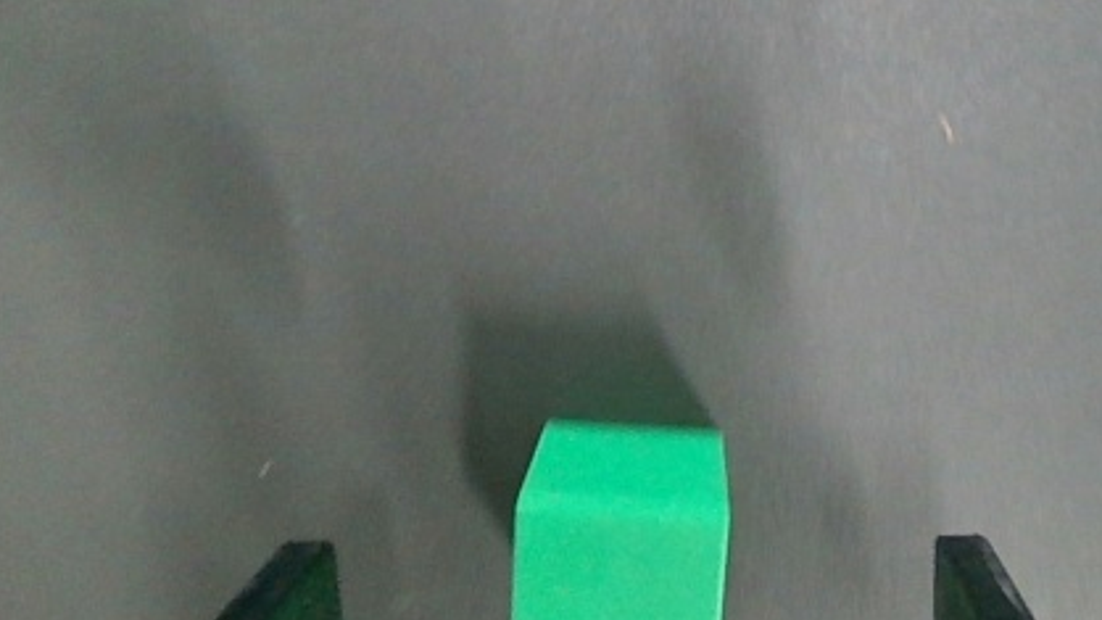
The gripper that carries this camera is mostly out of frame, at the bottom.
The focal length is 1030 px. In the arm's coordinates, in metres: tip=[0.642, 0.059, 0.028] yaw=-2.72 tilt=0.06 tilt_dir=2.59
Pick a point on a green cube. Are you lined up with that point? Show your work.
Green cube: pixel (623, 513)
Where the gripper would land: (640, 597)
Offset right in the image: about -0.002 m
Offset up in the image: about 0.015 m
Image right, in the arm's axes = (cos(yaw), sin(yaw)) = (cos(-2.72), sin(-2.72)) = (-0.912, -0.409)
Image up, in the arm's axes = (-sin(yaw), cos(yaw)) = (0.409, -0.912)
Move = offset right * image right + offset up * image up = -0.002 * (-0.912, -0.409) + 0.015 * (0.409, -0.912) = (0.008, -0.013) m
Target = tip + move = (0.642, 0.059) + (0.008, -0.013) = (0.650, 0.046) m
Length of the move = sqrt(0.008^2 + (-0.013)^2) = 0.015 m
Lined up (within 0.02 m)? 0.015 < 0.02, so yes
